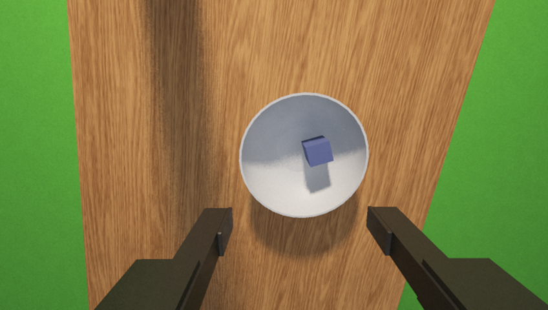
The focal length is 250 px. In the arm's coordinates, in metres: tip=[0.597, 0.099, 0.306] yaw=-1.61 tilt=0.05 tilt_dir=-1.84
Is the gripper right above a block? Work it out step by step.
Block: pixel (317, 150)
Going straight down, the gripper lands at: (277, 132)
Offset right in the picture ≈ 0.055 m
Offset up in the picture ≈ -0.021 m
Picture right, in the arm's axes = (cos(yaw), sin(yaw)) = (cos(-1.61), sin(-1.61)) = (-0.039, -0.999)
Picture up, in the arm's axes = (-sin(yaw), cos(yaw)) = (0.999, -0.039)
Move = offset right × picture right + offset up × picture up = 0.055 × (-0.039, -0.999) + (-0.021) × (0.999, -0.039) = (-0.023, -0.054) m
Target = tip + move = (0.597, 0.099) + (-0.023, -0.054) = (0.574, 0.045) m
Distance to move = √((-0.023)² + (-0.054)²) = 0.059 m
Lined up (within 0.02 m)? 0.059 ≥ 0.02, so no
